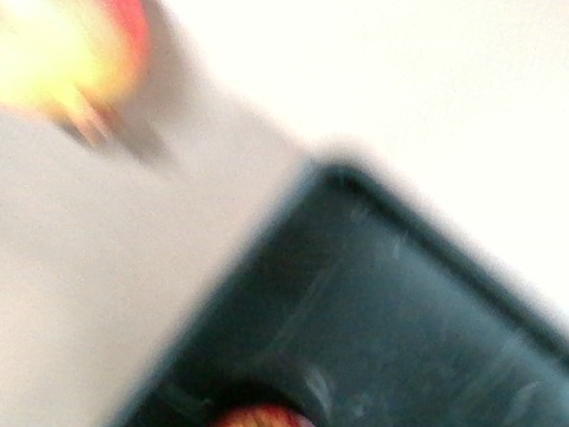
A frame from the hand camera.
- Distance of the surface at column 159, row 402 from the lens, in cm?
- 28.3 cm
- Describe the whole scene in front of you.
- A dark tray or bin with a rounded corner rests on a pale surface, and a red, patterned object is partly visible in it at the bottom edge. A round red and yellow object sits outside it, cut off by the edge of the view. The picture is blurry and very bright in places.
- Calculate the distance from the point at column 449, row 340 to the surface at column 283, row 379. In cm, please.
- 8.9 cm
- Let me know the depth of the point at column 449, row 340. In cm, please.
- 26.6 cm
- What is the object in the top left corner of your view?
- A blurry, round red and yellow object, possibly a fruit
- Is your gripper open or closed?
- Can't tell; no gripper fingers are clearly visible
